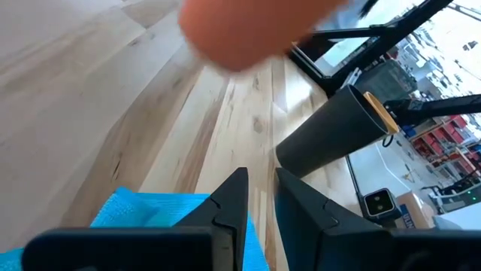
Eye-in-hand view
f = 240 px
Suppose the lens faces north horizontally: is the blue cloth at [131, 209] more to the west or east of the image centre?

west

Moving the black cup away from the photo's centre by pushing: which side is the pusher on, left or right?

left

